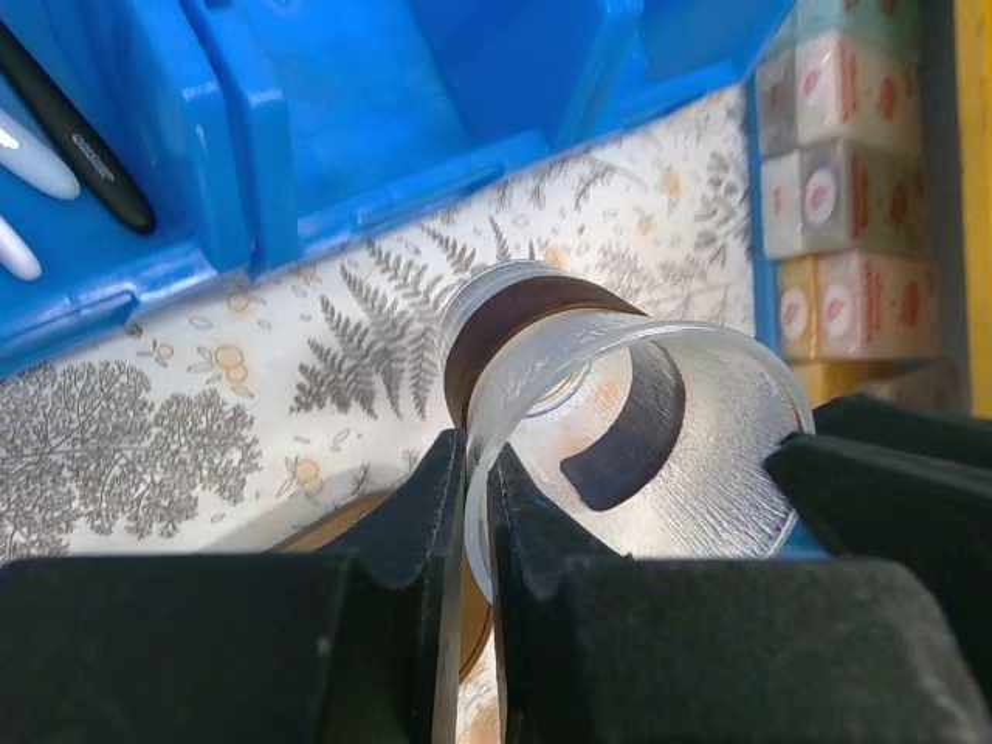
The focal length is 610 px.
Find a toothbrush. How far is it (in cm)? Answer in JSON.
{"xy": [73, 138], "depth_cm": 22.1}
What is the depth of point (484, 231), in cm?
32.4
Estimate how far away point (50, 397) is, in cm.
22.4
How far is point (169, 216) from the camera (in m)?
0.228
